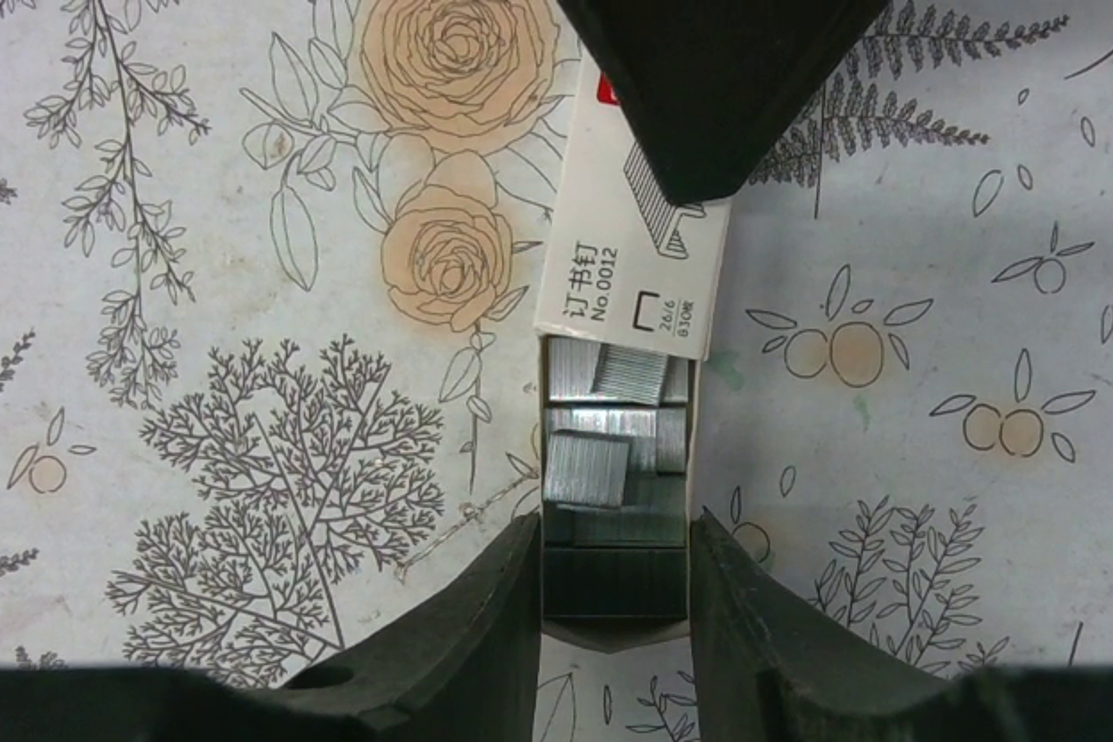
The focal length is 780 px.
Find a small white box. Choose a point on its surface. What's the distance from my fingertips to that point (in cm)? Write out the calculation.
Where the fingertips would meet: at (615, 533), depth: about 14.9 cm
Small white box: at (636, 245), depth: about 13.5 cm
Forward = object depth - fingertip depth = 13.5 - 14.9 = -1.4 cm
Right of the fingertips: about 0.4 cm
Down from the fingertips: about -5.2 cm
Total distance = sqrt(forward^2 + right^2 + down^2) = sqrt((-1.4)^2 + 0.4^2 + (-5.2)^2) = 5.4 cm
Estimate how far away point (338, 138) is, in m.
0.151
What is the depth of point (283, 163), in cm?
15.1
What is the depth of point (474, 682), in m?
0.073
